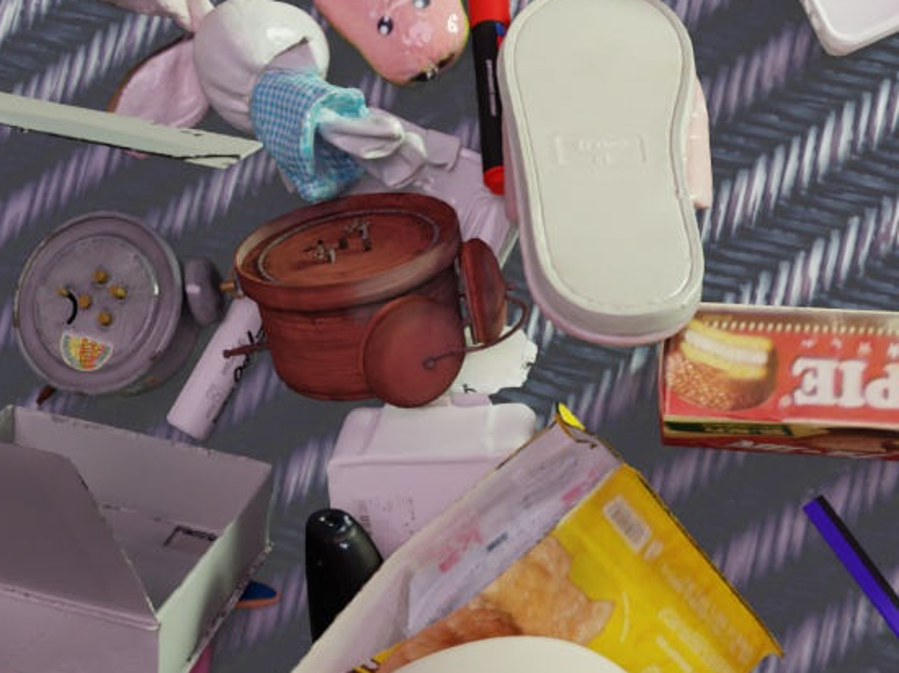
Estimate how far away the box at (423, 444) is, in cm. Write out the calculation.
Opposite edges: (329, 505), (533, 341)
Real size ~ 14.1 cm
Apparent size = sqrt((533 - 329)**2 + (505 - 341)**2) = 262 px
Focal length ~ 1500 px
Depth = focal length * real size / apparent size = 1500 * 14.1 / 262 = 80.7 cm
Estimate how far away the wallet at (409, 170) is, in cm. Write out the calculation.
Opposite edges: (321, 130), (507, 216)
Real size ~ 11.5 cm
Apparent size = sqrt((507 - 321)**2 + (216 - 130)**2) = 205 px
Depth = focal length * real size / apparent size = 1500 * 11.5 / 205 = 84.1 cm
